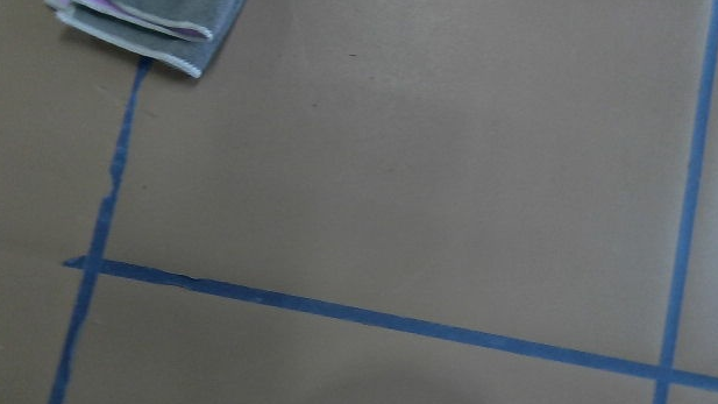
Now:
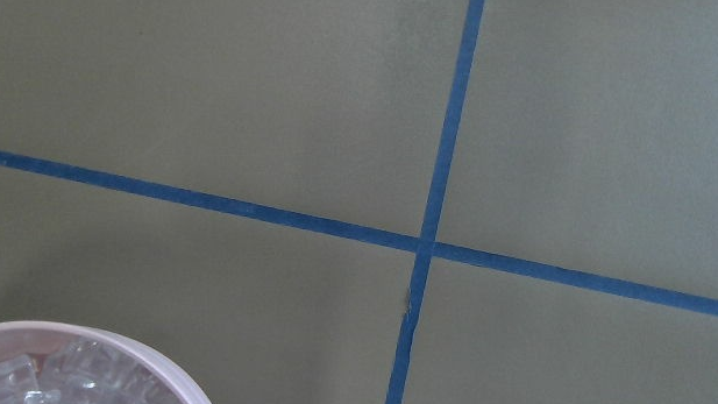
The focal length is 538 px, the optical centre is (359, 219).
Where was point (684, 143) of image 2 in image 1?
out of view
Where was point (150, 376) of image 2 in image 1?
out of view
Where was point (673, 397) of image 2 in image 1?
out of view
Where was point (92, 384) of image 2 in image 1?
out of view
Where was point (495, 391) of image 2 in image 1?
out of view
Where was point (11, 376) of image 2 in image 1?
out of view
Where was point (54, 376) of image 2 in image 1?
out of view
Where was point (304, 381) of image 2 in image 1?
out of view
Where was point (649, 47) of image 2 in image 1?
out of view
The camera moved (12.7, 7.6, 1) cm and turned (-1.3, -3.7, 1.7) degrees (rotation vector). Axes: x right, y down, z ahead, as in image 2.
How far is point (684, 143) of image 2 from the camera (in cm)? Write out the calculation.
Match in image 1: out of view, so can't triangulate
Depth by eye ≈ 35.7 cm
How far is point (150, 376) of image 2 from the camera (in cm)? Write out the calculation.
Match in image 1: out of view, so can't triangulate
Depth by eye ≈ 29.9 cm
